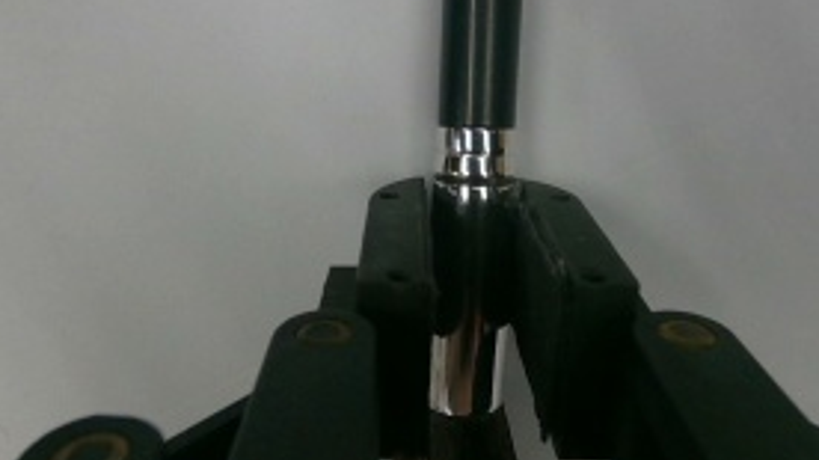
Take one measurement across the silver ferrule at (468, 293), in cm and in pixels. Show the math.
Actual span ≈ 3.9 cm
Edges: (463, 414), (476, 130)
Span in the image = √((476 − 463)² + (414 − 130)²) = 284 px
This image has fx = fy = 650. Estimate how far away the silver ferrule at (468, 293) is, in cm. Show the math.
Depth = focal length × actual span ÷ span in the image = 650 × 3.9 ÷ 284 = 8.9 cm
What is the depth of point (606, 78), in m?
0.10
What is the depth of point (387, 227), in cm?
8.0
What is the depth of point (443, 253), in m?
0.09
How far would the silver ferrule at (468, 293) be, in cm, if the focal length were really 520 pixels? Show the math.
Depth = focal length × actual span ÷ span in the image = 520 × 3.9 ÷ 284 = 7.1 cm
